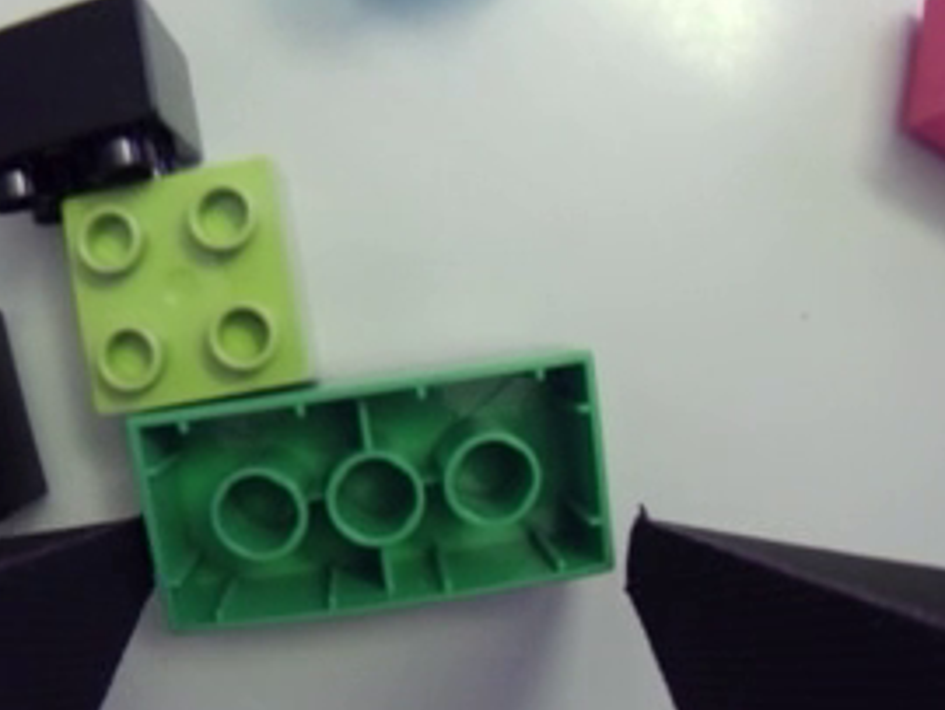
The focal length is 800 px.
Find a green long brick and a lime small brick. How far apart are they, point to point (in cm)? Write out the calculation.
Green long brick: at (376, 491), depth: about 10.8 cm
Lime small brick: at (190, 281), depth: about 10.5 cm
Offset across the image: about 3.8 cm
Depth offset = 10.8 - 10.5 = 0.3 cm
Distance = sqrt(offset across the image^2 + depth offset^2) = sqrt(3.8^2 + 0.3^2) = 3.8 cm
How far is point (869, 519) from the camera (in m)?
0.129
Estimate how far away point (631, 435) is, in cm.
12.7
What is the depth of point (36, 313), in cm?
12.4
